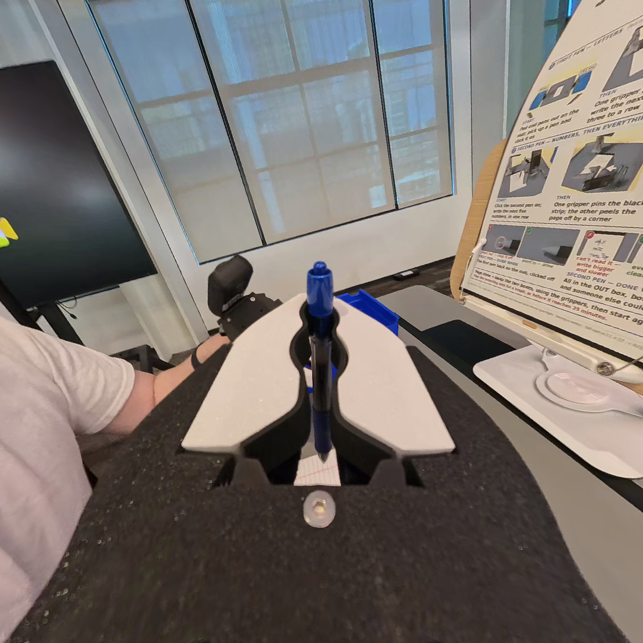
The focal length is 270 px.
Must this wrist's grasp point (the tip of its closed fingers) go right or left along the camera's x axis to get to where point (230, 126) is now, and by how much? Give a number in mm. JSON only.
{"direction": "left", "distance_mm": 836}

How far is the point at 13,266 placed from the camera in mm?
1349

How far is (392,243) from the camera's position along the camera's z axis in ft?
10.301

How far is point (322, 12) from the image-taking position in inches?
92.70

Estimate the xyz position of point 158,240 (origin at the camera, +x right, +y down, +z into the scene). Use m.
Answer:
(-1.475, -0.731, 2.448)

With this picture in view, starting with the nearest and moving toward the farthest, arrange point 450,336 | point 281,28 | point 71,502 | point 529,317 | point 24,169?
point 529,317, point 71,502, point 450,336, point 24,169, point 281,28

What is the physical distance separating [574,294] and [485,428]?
301 mm

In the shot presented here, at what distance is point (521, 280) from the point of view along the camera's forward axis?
33.1 cm

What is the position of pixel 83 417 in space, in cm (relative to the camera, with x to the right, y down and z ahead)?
(-34.6, 13.9, 39.2)

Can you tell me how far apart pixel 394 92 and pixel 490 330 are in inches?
124.13

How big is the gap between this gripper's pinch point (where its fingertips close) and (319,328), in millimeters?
31

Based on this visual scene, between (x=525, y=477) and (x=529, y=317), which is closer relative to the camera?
(x=525, y=477)

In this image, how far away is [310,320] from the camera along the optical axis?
115 millimetres

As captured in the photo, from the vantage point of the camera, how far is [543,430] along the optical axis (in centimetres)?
34.4

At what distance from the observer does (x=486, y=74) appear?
8.380ft

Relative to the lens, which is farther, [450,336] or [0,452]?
[450,336]

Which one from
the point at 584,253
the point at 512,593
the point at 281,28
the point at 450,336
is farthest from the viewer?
the point at 281,28

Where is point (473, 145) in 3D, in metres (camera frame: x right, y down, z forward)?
(1.655, -1.917, 2.933)

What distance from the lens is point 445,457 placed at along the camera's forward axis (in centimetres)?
6.1

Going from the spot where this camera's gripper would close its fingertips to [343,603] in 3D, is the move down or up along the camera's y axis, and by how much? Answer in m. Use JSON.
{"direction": "down", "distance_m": 0.051}

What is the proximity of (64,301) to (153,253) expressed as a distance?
3.838 feet

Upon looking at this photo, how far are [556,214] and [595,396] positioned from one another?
0.245m

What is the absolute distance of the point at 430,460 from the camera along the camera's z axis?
6.1cm

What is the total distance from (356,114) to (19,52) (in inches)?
100.38

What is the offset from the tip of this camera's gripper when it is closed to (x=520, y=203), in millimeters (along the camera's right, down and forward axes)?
(249, -137, 195)

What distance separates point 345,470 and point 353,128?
3207 millimetres

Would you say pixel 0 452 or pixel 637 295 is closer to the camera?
pixel 637 295
